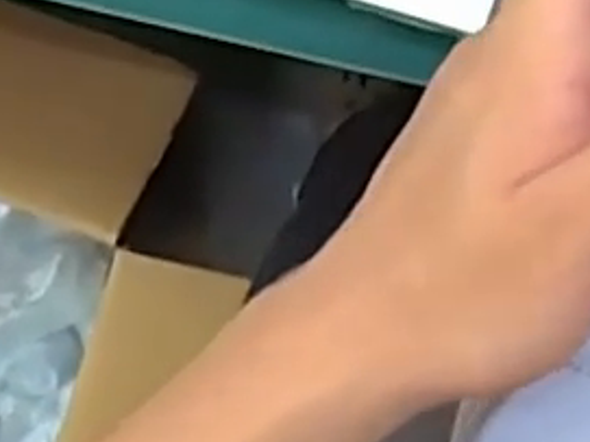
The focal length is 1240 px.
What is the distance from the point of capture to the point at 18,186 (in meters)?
1.241

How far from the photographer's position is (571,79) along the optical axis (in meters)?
0.269

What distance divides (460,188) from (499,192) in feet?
0.033

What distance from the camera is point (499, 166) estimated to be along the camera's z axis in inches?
10.66

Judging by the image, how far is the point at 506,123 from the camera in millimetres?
272

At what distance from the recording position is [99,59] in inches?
47.57

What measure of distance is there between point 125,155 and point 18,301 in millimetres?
247

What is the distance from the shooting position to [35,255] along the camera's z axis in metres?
1.367

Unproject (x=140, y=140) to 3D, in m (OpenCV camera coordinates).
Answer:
(-0.146, -0.078, 1.209)

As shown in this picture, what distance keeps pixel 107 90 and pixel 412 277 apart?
962 mm

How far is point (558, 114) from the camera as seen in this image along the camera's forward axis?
26.8cm

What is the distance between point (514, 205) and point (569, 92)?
0.093ft

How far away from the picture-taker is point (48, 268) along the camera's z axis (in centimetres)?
135.0

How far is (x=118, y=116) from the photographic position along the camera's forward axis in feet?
3.976

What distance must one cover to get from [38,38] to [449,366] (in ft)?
3.237

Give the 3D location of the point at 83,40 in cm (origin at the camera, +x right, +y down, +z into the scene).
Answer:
(-20.2, -17.5, 121.5)

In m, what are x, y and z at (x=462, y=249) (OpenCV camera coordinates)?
(0.037, 0.006, 0.272)
